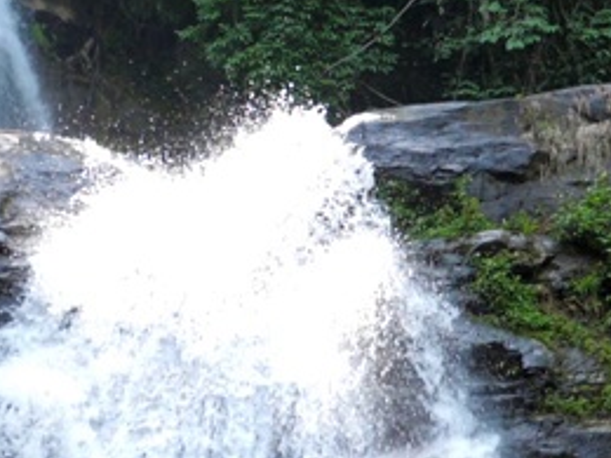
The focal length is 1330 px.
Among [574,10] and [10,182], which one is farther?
[574,10]

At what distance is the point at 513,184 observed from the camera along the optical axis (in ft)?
42.7

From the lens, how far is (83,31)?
69.5 ft

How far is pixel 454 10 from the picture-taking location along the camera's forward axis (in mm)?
19891

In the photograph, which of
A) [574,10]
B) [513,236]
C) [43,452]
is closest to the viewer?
[43,452]

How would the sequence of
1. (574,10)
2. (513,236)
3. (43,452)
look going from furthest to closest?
(574,10) → (513,236) → (43,452)

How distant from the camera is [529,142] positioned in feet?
43.7

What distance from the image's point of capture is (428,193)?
13.0 m

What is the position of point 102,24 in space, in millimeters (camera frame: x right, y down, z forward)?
(-3286, -3307, 21368)

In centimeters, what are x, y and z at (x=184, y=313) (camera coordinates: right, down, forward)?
(-104, 72, 1144)

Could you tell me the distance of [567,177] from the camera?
13037 mm

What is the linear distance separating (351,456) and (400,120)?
464 cm

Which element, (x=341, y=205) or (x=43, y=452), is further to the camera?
(x=341, y=205)

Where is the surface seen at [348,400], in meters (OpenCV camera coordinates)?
(0.34, 1.33, 10.37)

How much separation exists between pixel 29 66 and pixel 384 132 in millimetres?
7945

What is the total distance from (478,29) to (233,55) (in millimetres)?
3620

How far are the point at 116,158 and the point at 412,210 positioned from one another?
3.57 metres

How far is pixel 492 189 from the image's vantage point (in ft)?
42.5

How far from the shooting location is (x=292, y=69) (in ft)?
60.0

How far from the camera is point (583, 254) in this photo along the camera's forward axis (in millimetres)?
11657

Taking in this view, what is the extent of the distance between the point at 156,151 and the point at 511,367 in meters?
10.8

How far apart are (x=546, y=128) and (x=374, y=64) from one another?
5934mm

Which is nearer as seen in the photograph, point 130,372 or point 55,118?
point 130,372
